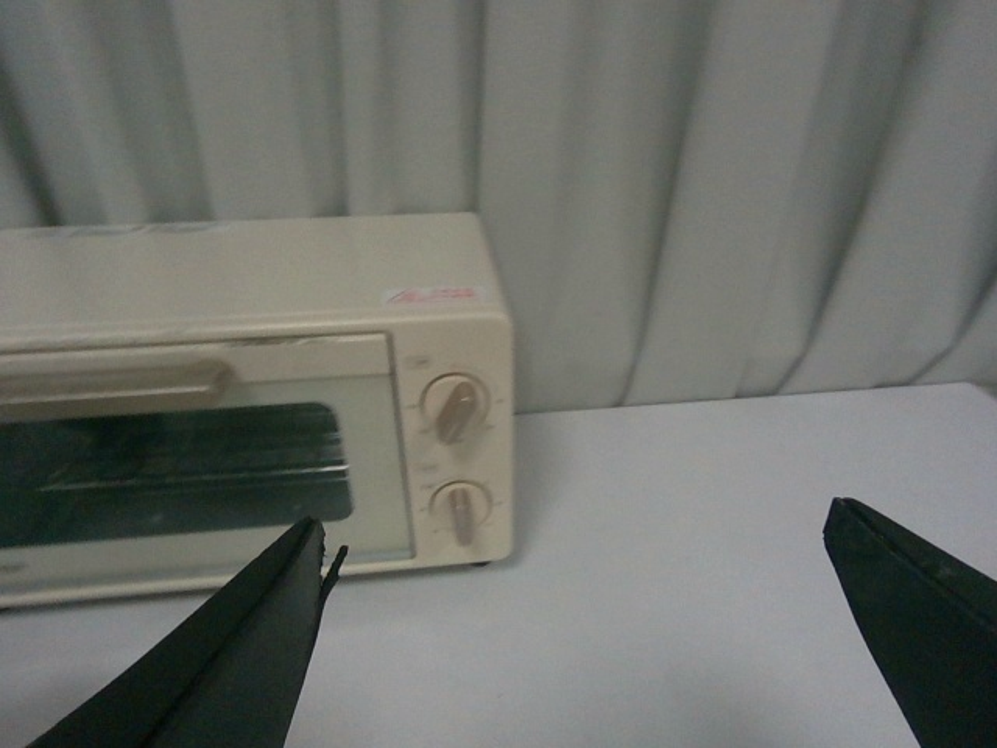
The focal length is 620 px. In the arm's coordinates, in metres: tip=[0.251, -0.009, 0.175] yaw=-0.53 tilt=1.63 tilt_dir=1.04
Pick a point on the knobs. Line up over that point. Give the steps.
Knobs: pixel (457, 409)
Where the gripper would land: below the picture
Gap right in the picture ≈ -0.031 m
Gap up in the picture ≈ 0.210 m
Picture right, in the arm's axes = (cos(yaw), sin(yaw)) = (cos(-0.53), sin(-0.53)) = (0.863, -0.506)
Picture up, in the arm's axes = (-sin(yaw), cos(yaw)) = (0.506, 0.863)
Move = gap right · picture right + gap up · picture up = -0.031 · (0.863, -0.506) + 0.210 · (0.506, 0.863) = (0.080, 0.197) m
New position = tip + move = (0.251, -0.009) + (0.080, 0.197) = (0.331, 0.188) m
Length of the move = √(0.080² + 0.197²) = 0.213 m
Lined up to begin with (within 0.02 m)? 0.213 ≥ 0.02, so no
